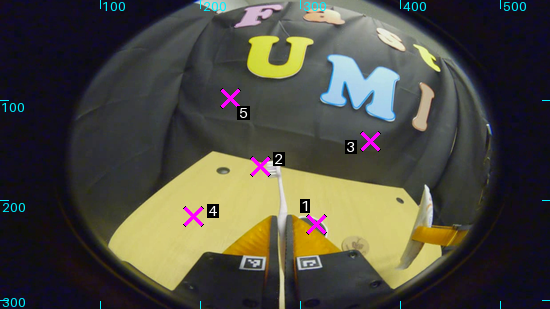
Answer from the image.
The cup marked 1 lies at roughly 27.6 cm from the camera.
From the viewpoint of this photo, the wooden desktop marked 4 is 31.4 cm away.
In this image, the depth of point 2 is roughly 69.0 cm.
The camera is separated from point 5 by 64.6 cm.
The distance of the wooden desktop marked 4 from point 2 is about 42.8 cm.
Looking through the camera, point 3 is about 58.5 cm away.
